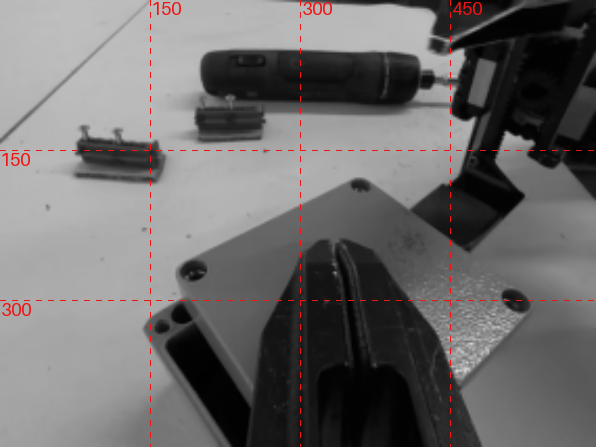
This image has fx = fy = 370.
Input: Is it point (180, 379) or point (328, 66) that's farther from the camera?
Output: point (328, 66)
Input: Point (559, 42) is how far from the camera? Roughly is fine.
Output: roughly 13 centimeters
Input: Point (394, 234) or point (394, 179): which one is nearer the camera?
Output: point (394, 234)
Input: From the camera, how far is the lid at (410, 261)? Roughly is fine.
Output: roughly 11 centimeters
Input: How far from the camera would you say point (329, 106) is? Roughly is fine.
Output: roughly 29 centimeters
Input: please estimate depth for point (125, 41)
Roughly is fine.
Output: roughly 37 centimeters
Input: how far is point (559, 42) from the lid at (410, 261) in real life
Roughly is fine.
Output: roughly 10 centimeters
